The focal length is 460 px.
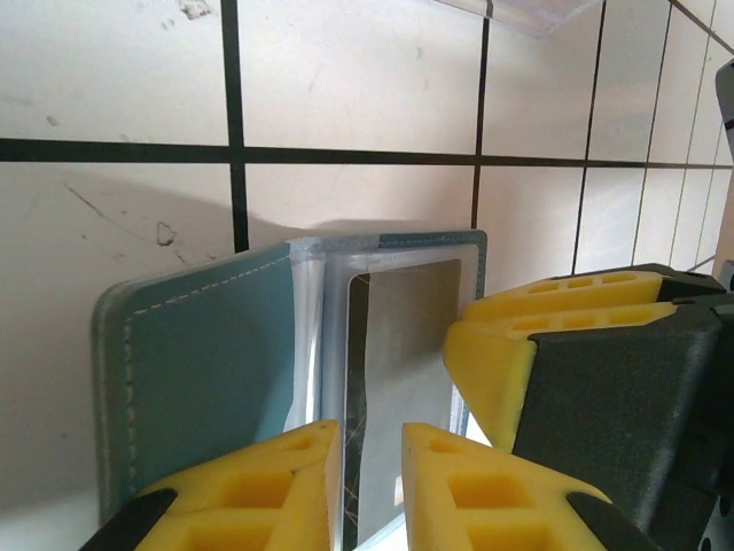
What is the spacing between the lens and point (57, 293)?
0.088m

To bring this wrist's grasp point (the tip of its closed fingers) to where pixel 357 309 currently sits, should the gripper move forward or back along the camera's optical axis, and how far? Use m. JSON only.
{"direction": "forward", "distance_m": 0.037}

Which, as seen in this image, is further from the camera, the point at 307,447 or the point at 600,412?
the point at 600,412

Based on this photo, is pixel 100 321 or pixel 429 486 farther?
pixel 100 321

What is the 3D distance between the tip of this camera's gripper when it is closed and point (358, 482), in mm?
56

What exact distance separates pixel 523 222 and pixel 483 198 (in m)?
0.036

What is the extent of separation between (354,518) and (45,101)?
13.5 cm

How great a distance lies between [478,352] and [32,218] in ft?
0.363

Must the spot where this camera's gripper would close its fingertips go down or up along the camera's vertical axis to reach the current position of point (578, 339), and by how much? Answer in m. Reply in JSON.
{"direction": "up", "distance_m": 0.020}

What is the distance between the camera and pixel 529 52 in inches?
7.22

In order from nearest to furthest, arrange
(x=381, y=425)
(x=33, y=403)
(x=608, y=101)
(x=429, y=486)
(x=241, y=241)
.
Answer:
(x=429, y=486), (x=33, y=403), (x=241, y=241), (x=381, y=425), (x=608, y=101)

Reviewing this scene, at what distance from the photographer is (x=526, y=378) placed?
115 millimetres

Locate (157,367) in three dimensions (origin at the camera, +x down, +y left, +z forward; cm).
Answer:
(1.4, 3.2, 7.0)

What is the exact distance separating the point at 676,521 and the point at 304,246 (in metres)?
0.114

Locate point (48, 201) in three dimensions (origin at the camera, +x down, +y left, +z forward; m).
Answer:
(-0.014, 0.059, 0.084)

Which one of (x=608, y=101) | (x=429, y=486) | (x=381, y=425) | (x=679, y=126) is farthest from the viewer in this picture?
(x=679, y=126)

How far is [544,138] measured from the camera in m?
0.204

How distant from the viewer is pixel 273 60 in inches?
4.31

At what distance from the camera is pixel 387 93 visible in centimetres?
13.6

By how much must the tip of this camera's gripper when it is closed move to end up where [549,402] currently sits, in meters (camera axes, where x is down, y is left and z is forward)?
(-0.003, -0.045, 0.019)

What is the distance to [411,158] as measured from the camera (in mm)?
148

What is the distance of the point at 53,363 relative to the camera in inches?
3.52

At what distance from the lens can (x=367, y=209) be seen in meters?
0.139

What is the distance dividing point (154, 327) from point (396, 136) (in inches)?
3.86

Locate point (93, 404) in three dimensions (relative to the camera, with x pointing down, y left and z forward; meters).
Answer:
(0.027, 0.058, 0.096)

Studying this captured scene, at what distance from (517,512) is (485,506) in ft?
0.047

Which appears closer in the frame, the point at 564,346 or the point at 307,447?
the point at 307,447
